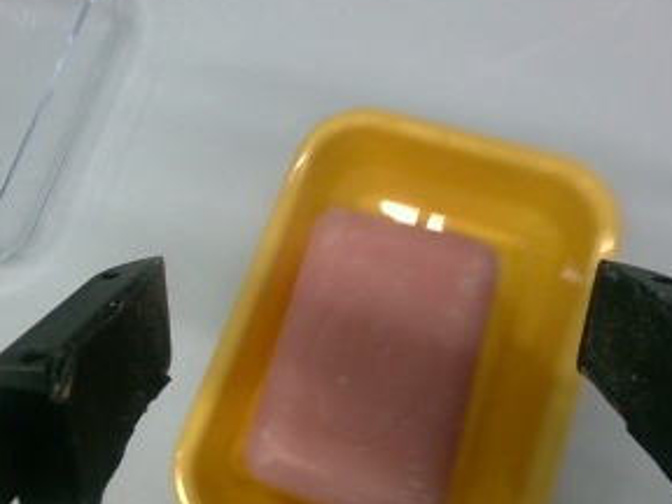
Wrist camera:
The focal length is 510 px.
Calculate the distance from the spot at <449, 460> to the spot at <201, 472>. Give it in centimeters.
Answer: Roughly 6.6 cm
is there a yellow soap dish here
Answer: Yep
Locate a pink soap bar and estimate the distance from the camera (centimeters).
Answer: <379, 369>, 12.8 cm
